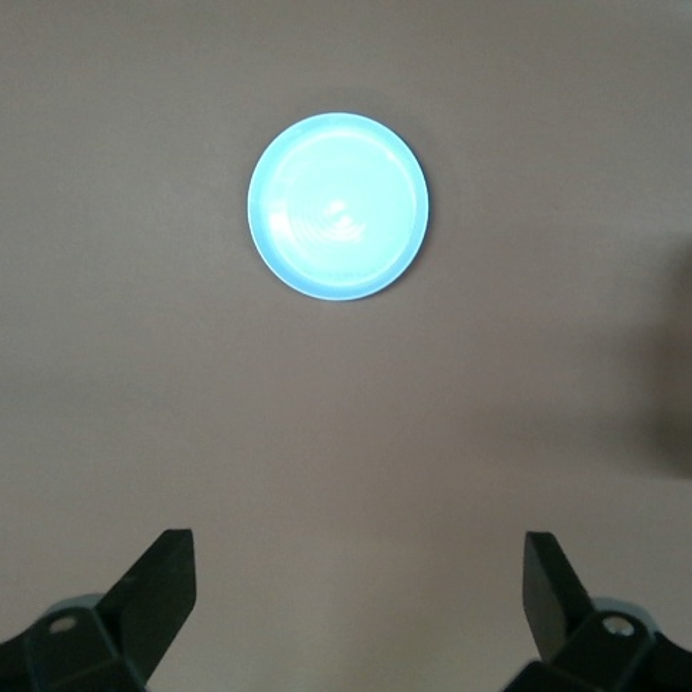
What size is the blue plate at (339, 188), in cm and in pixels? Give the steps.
Real size ≈ 18.5 cm
Opposite edges: (338, 113), (338, 299)
Size in pixels = 299 - 113 = 186 px
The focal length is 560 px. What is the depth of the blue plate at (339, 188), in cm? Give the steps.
Depth = focal length * real size / size in pixels = 560 * 18.5 / 186 = 55.7 cm
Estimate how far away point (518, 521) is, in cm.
61.3
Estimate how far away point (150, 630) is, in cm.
12.4
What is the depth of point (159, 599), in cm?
12.8
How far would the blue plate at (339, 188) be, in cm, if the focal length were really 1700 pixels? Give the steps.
Depth = focal length * real size / size in pixels = 1700 * 18.5 / 186 = 169.1 cm
